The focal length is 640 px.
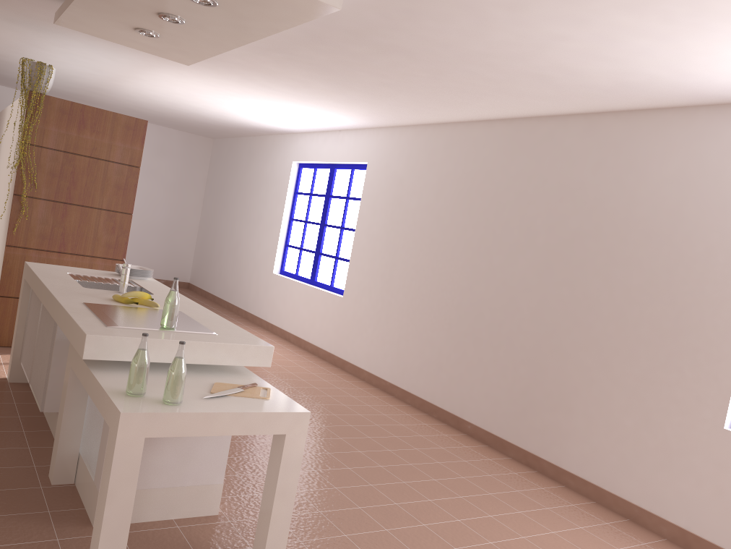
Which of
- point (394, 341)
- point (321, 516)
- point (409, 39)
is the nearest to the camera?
point (321, 516)

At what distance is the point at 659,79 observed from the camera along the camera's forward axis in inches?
136

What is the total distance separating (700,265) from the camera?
3.68m

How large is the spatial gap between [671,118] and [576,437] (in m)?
2.11

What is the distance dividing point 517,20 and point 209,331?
6.74 feet

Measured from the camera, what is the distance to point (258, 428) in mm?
2442

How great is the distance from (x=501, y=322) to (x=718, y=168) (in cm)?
184

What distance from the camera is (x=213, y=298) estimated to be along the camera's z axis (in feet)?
31.8

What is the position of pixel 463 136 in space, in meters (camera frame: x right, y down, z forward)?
(0.84, -1.18, 5.50)

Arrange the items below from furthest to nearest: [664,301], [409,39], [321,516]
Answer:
[664,301]
[409,39]
[321,516]

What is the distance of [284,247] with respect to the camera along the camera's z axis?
8.19 meters

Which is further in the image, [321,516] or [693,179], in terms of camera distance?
[693,179]

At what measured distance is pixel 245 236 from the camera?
9015 millimetres

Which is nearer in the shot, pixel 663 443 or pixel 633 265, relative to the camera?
pixel 663 443

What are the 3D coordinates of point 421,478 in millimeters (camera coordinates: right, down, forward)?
(339, 1235, 3880)

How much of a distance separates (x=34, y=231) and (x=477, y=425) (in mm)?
3790

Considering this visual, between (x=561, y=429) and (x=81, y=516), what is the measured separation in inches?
118

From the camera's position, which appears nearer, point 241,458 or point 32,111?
point 241,458

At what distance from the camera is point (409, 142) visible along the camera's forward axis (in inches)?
241

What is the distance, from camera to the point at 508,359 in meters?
4.78

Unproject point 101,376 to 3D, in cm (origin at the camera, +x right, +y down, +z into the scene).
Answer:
(-104, 40, 252)

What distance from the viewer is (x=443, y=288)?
547cm

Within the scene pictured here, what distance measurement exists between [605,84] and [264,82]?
2.85 metres
